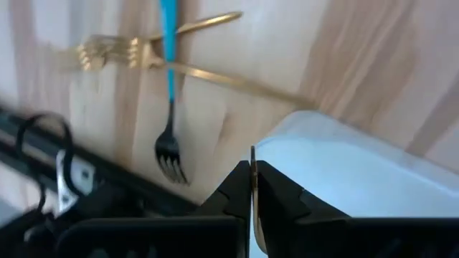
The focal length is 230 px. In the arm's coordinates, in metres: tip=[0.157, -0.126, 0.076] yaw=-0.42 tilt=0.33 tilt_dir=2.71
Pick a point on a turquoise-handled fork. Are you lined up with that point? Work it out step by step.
Turquoise-handled fork: pixel (168, 147)
Spot straight below the gripper: (279, 121)
Offset right in the picture ~ -0.097 m
Offset up in the picture ~ -0.029 m
Picture right, in the arm's axes = (cos(yaw), sin(yaw)) = (cos(-0.42), sin(-0.42)) = (0.913, -0.408)
Picture up, in the arm's axes = (-sin(yaw), cos(yaw)) = (0.408, 0.913)
Move = offset right * picture right + offset up * picture up = -0.097 * (0.913, -0.408) + (-0.029) * (0.408, 0.913) = (-0.100, 0.013) m
New position = tip + move = (0.157, -0.126) + (-0.100, 0.013) = (0.057, -0.113) m
Distance to move = sqrt((-0.100)**2 + 0.013**2) = 0.101 m
Lined up (within 0.02 m)? 0.101 >= 0.02, so no
